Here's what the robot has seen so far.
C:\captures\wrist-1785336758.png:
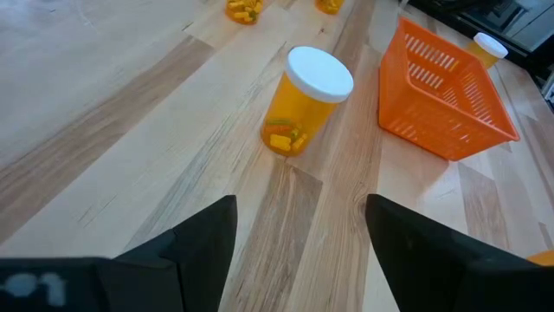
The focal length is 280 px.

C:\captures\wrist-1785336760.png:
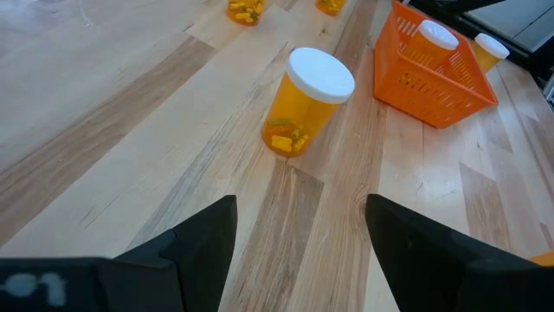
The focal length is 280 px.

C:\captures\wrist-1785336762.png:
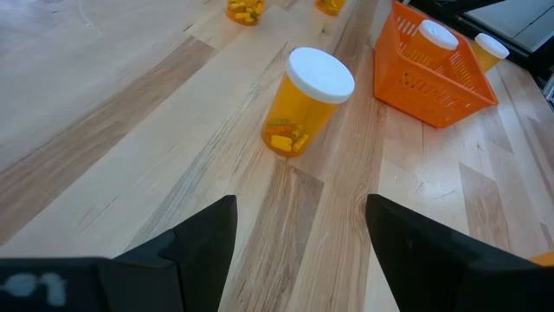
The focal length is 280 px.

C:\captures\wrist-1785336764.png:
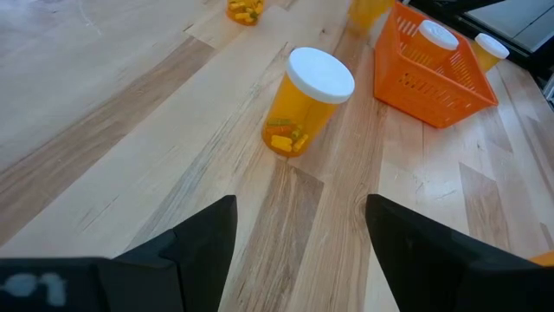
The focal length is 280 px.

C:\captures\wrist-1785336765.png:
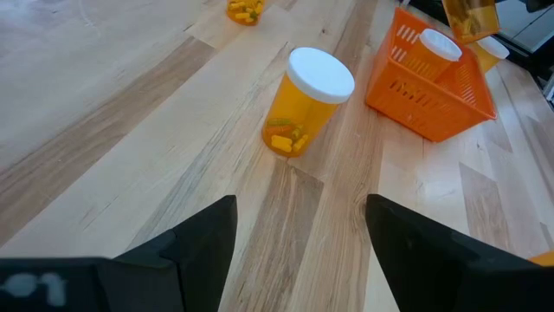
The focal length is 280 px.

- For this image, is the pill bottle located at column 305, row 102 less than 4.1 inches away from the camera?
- No
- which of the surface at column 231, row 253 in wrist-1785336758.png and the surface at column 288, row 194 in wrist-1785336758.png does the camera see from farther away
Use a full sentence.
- Out of the surface at column 231, row 253 in wrist-1785336758.png and the surface at column 288, row 194 in wrist-1785336758.png, the one further from the camera is the surface at column 288, row 194 in wrist-1785336758.png.
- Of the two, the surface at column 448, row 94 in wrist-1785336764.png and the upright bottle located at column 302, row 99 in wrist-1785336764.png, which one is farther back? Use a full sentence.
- For the surface at column 448, row 94 in wrist-1785336764.png versus the upright bottle located at column 302, row 99 in wrist-1785336764.png, the deeper object is the surface at column 448, row 94 in wrist-1785336764.png.
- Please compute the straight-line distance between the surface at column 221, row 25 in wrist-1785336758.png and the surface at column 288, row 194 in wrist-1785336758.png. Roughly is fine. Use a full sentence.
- In the real scene, the surface at column 221, row 25 in wrist-1785336758.png and the surface at column 288, row 194 in wrist-1785336758.png are separated by 8 inches, point to point.
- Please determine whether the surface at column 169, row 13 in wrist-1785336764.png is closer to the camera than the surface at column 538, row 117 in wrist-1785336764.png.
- Yes
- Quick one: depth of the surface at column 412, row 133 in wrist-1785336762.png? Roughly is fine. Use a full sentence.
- The z-distance from the camera to the surface at column 412, row 133 in wrist-1785336762.png is 12 inches.
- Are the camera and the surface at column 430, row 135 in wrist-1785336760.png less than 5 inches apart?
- No
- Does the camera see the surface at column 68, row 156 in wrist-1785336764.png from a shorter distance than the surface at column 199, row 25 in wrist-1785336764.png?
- Yes
